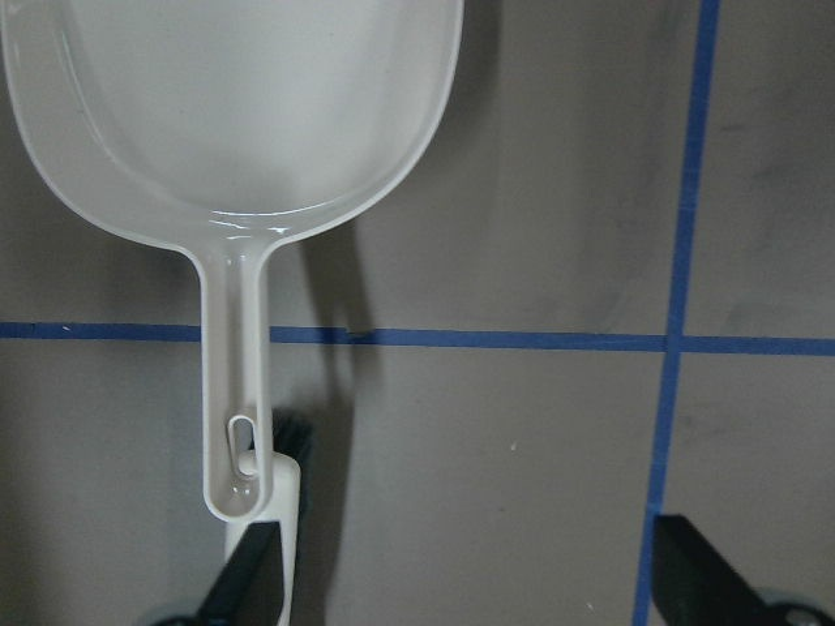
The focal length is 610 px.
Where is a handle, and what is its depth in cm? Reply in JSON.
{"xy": [232, 283], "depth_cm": 28.7}
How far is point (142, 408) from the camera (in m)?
0.372
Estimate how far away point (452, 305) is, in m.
0.351
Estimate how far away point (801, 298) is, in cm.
33.9
